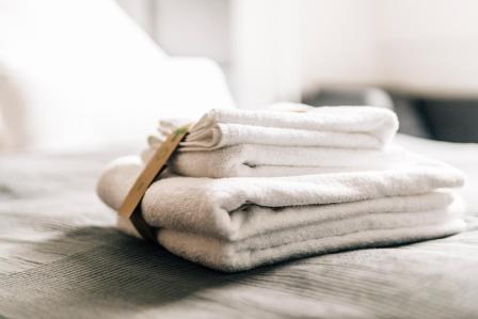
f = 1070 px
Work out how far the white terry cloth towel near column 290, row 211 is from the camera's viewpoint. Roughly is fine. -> 39 in
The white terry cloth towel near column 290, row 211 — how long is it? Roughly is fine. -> 13 in
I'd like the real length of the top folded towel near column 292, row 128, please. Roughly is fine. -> 9 in
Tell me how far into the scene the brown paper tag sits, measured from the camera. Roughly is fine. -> 43 in
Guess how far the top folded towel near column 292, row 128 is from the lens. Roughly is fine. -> 42 in
